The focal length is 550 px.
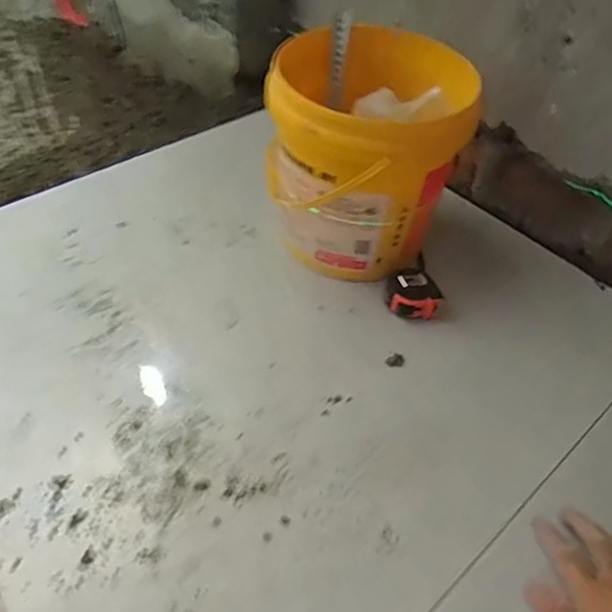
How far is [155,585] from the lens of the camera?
1.599 ft

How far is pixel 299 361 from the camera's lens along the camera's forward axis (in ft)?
2.113

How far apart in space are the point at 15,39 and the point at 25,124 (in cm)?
36.6

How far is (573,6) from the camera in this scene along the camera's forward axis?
633 millimetres

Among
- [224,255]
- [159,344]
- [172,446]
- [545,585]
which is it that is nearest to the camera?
[545,585]

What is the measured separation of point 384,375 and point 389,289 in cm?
12.0

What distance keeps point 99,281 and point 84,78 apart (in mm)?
691

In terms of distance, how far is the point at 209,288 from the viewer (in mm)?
716

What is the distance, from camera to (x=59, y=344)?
64.5 centimetres

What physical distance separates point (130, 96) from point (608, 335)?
97.9cm

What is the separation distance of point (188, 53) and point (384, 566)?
39.28 inches

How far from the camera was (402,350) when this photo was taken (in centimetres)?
68.5

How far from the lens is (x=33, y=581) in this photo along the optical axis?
478 millimetres

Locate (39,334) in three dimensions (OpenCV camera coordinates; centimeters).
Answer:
(-31.4, 3.3, 65.3)

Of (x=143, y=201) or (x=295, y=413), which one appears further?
(x=143, y=201)

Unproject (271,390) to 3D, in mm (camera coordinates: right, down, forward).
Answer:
(-39, 95, 621)

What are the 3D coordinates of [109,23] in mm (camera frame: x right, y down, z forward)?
(-454, -652, 1283)

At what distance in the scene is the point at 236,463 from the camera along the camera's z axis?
0.566 metres

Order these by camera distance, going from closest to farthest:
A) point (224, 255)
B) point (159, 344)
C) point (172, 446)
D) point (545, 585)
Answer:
point (545, 585) → point (172, 446) → point (159, 344) → point (224, 255)

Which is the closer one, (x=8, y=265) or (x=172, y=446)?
(x=172, y=446)

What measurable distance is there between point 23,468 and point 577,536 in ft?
1.771

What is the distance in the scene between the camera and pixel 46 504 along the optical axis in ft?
1.725

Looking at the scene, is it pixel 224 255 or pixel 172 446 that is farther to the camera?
pixel 224 255
